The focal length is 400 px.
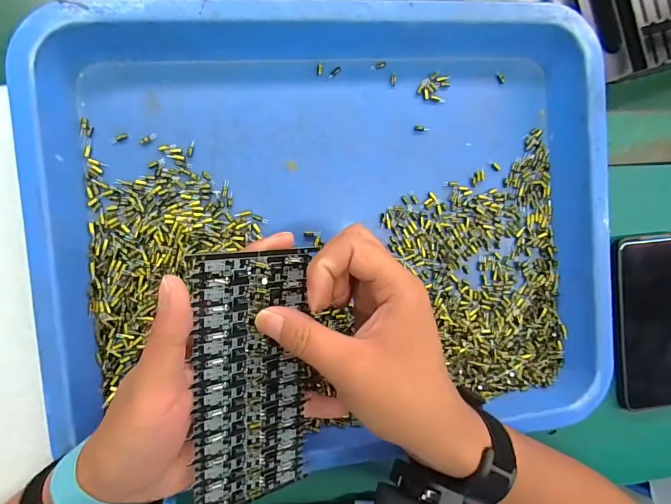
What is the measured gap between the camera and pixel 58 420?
0.266m

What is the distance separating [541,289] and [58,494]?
1.260ft

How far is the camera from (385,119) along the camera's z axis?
33.2 cm

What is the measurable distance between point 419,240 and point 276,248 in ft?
0.480

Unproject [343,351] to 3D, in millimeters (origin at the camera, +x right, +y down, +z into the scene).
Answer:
(4, 53, 214)

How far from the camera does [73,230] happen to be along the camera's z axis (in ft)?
0.922

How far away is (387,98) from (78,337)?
0.298 meters

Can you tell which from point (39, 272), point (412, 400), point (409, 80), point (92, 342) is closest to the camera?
point (412, 400)

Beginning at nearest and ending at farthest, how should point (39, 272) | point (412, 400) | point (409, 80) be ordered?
point (412, 400) → point (39, 272) → point (409, 80)

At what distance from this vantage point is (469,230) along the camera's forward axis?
34.6 centimetres

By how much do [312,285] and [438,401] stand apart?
9.6 cm

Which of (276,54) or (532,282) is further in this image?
(532,282)

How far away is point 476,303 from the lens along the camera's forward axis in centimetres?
35.1

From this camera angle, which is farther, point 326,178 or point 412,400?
point 326,178

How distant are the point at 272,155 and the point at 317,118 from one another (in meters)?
0.048

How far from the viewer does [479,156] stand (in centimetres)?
34.7

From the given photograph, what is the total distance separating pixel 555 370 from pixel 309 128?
30.1cm

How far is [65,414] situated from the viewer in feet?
0.875

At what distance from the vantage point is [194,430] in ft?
0.747

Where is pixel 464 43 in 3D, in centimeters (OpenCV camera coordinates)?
(10.8, -17.5, 33.9)

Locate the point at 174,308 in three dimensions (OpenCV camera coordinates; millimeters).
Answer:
(-81, 28, 200)

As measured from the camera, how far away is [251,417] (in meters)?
0.249

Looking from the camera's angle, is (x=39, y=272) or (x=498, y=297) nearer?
(x=39, y=272)
